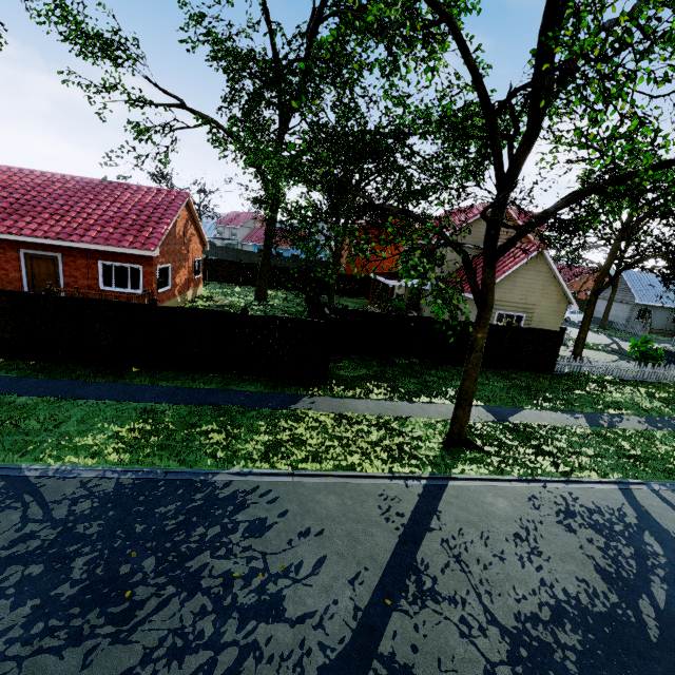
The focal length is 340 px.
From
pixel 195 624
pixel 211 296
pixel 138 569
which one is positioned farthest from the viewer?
pixel 211 296

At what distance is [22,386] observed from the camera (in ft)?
32.8

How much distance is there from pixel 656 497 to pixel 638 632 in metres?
5.12

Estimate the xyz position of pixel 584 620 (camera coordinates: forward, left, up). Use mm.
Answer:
(5438, -3985, -4562)

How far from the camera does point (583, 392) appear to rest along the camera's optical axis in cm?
1554

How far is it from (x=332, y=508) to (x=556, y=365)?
15.8m

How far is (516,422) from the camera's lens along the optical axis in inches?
467

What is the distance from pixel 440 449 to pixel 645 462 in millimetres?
6763

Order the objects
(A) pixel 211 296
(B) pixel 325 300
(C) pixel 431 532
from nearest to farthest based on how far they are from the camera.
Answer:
(C) pixel 431 532
(A) pixel 211 296
(B) pixel 325 300

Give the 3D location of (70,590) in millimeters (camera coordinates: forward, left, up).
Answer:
(4906, 3887, -3672)

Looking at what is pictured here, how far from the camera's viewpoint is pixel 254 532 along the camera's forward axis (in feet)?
20.6

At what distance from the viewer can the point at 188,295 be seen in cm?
2338

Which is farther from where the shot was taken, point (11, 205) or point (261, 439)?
point (11, 205)

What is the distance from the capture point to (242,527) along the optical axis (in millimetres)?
6328

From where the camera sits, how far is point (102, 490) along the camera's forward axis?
677 centimetres

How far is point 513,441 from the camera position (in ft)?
34.8

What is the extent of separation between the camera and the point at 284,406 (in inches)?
427

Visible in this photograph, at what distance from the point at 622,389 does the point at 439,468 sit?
14.2 meters

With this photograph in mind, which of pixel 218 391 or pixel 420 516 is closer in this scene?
pixel 420 516

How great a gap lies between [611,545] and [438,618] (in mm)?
4593

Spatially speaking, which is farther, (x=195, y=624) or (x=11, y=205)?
(x=11, y=205)

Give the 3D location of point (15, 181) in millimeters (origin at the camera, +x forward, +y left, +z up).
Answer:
(18109, 17289, 8347)

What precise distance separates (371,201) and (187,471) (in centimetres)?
850
